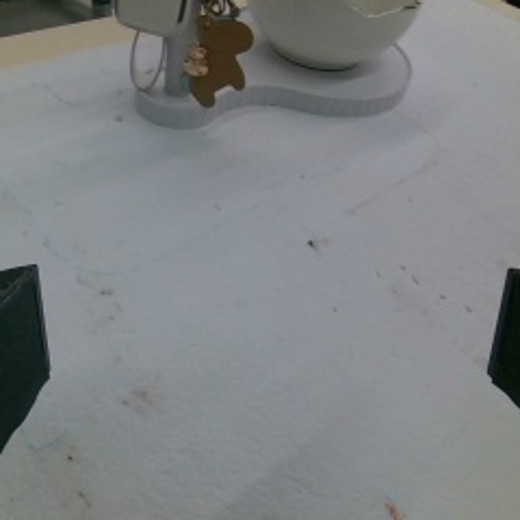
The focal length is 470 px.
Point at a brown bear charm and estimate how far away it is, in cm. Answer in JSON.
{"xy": [226, 35], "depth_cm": 27.8}
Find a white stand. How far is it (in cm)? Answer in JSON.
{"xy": [362, 92], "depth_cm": 35.6}
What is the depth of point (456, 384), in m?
0.215
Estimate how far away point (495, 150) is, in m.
0.352
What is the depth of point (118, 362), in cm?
19.9
